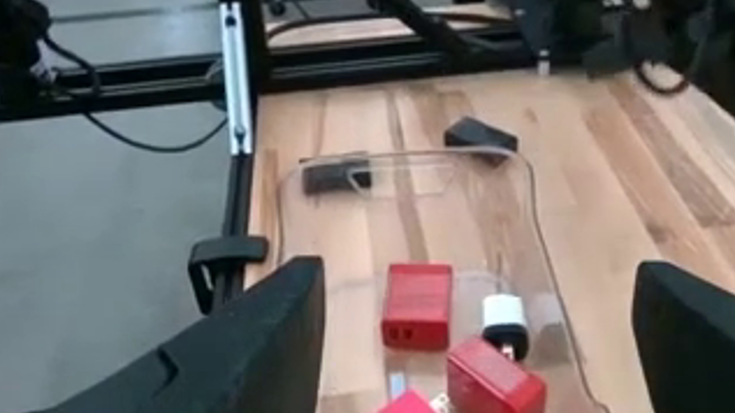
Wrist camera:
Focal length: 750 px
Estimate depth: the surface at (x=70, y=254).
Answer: ~79.8 inches.
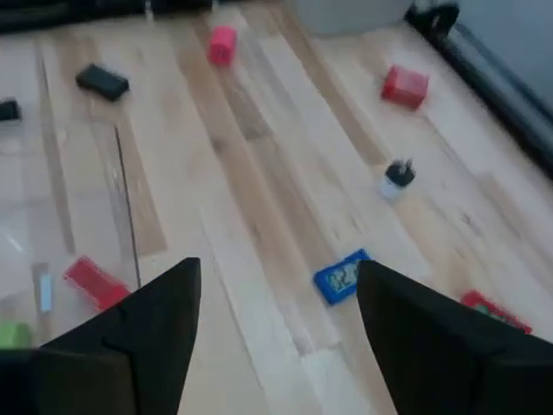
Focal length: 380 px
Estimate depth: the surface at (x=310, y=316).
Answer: ~15.0 inches.
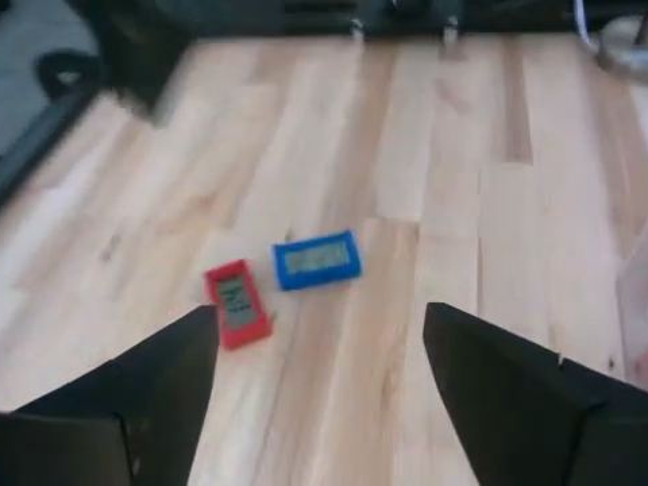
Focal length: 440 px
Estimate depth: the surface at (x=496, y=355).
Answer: ~3.1 inches.
